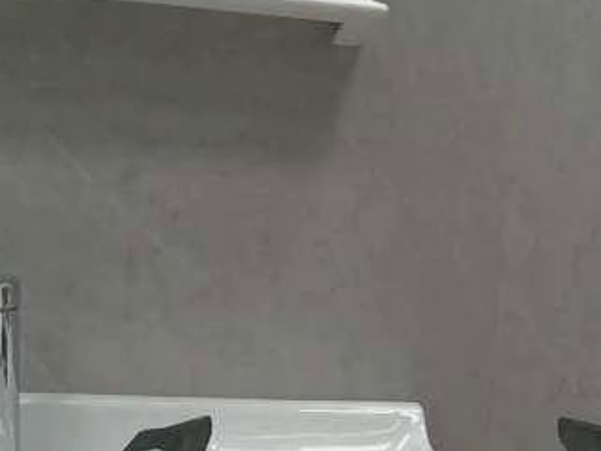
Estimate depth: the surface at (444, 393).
75.1 cm
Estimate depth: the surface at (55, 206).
71.1 cm
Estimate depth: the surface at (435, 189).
74.2 cm
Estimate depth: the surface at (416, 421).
71.4 cm
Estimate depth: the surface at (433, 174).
74.1 cm
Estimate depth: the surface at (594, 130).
75.4 cm
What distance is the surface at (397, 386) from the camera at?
74.6 cm
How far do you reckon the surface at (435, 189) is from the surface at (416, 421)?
23.5 cm
